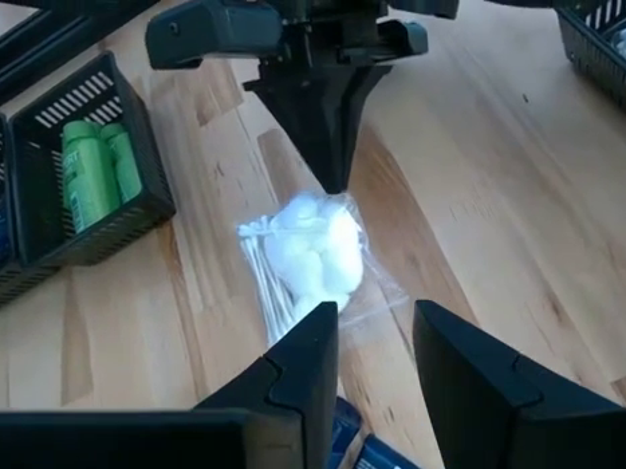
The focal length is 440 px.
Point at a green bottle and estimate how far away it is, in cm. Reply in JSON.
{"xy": [93, 201], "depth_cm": 31.9}
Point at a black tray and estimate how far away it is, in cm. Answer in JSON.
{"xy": [95, 95], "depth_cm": 37.3}
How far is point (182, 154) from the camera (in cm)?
36.1
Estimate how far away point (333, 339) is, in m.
0.084
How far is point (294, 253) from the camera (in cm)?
27.1
